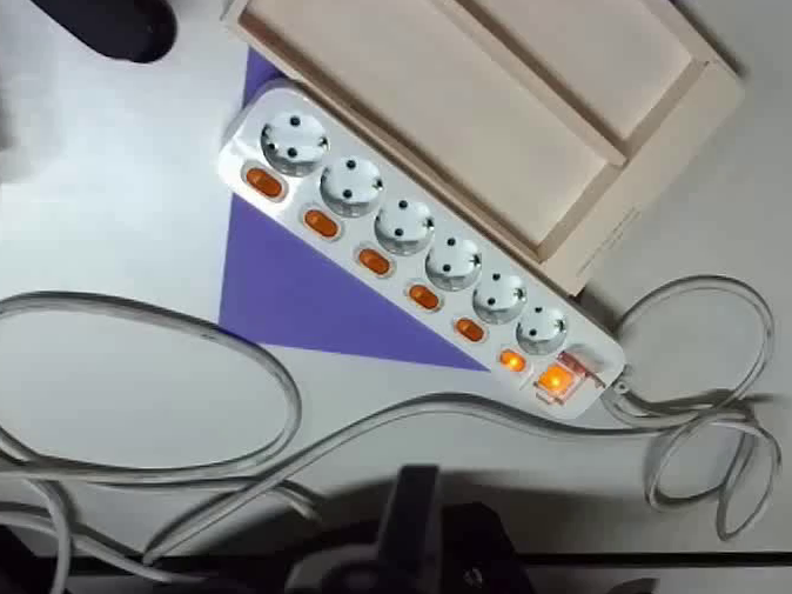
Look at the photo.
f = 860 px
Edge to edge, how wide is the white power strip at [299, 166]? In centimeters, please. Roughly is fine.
around 7 centimeters

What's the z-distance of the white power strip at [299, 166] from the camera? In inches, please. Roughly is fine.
around 21 inches

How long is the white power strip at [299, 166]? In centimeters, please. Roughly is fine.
around 31 centimeters

